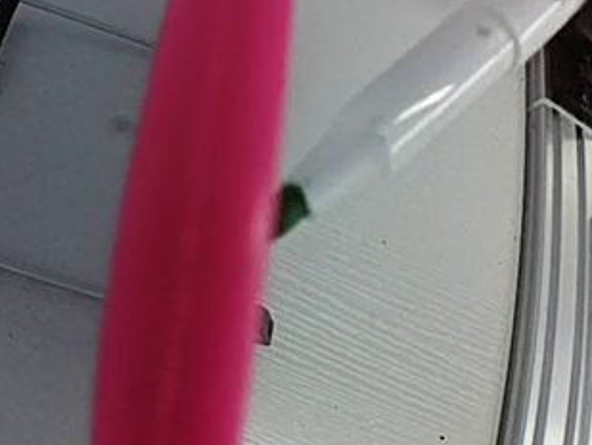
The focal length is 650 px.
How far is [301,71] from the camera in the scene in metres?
0.418

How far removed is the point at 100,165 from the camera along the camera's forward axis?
326 mm

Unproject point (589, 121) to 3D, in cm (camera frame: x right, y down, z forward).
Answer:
(26.3, -8.3, 54.0)

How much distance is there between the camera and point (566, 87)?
0.542 meters

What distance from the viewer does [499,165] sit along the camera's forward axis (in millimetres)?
476

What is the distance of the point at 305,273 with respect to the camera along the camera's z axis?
0.361m

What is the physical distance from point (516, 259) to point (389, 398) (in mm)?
154

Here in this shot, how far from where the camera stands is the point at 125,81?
1.159ft

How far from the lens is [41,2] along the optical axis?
0.345 m

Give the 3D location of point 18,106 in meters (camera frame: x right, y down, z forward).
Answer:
(-0.145, -0.060, 0.316)

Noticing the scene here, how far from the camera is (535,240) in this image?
18.00 inches

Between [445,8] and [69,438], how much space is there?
1.445ft

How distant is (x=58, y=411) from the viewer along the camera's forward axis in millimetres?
273

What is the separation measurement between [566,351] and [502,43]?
41.2 cm

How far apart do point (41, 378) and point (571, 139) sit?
1.473 feet

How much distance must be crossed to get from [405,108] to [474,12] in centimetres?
1.4

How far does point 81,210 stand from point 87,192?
10 millimetres

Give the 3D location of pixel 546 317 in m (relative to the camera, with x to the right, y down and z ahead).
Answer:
(0.173, 0.066, 0.427)
